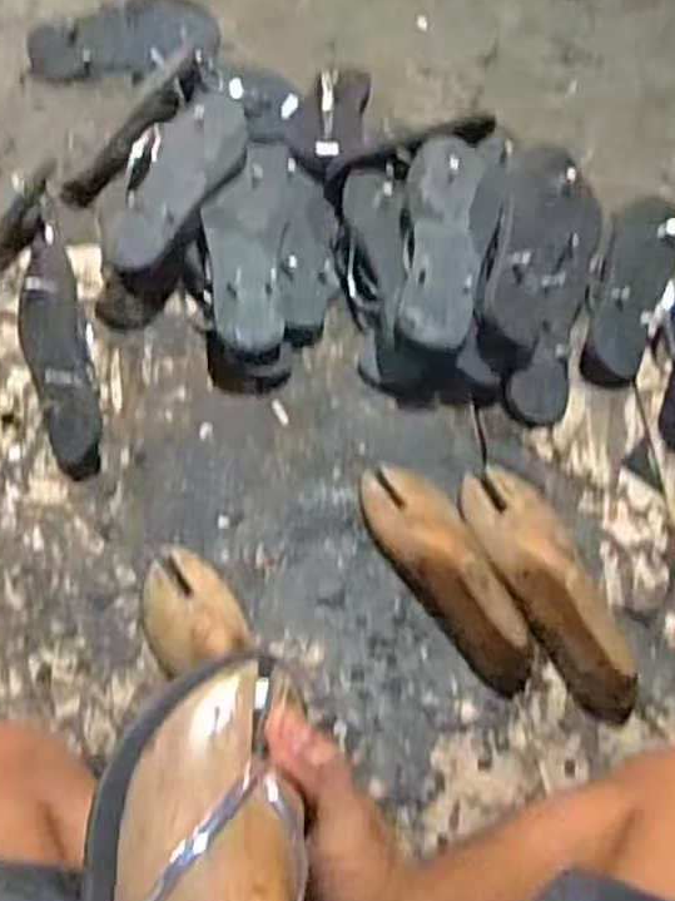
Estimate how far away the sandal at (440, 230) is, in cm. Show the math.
Edges: (451, 137), (433, 351)
True size ≈ 22.2 cm
Apparent size = √((451 - 433)² + (351 - 137)²) = 215 px
Focal length ≈ 900 px
Depth = focal length × true size / apparent size = 900 × 22.2 / 215 = 92.9 cm
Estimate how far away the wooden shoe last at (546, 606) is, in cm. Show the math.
Edges: (483, 470), (628, 717)
True size ≈ 25.7 cm
Apparent size = √((628 - 483)² + (717 - 470)²) = 286 px
Depth = focal length × true size / apparent size = 900 × 25.7 / 286 = 80.9 cm
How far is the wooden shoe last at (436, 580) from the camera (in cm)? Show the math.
Edges: (368, 469), (529, 677)
True size ≈ 24.0 cm
Apparent size = √((529 - 368)² + (677 - 469)²) = 263 px
Depth = focal length × true size / apparent size = 900 × 24.0 / 263 = 82.1 cm
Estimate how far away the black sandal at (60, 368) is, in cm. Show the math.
Edges: (36, 236), (82, 481)
True size ≈ 26.1 cm
Apparent size = √((82 - 36)² + (481 - 236)²) = 249 px
Depth = focal length × true size / apparent size = 900 × 26.1 / 249 = 94.3 cm
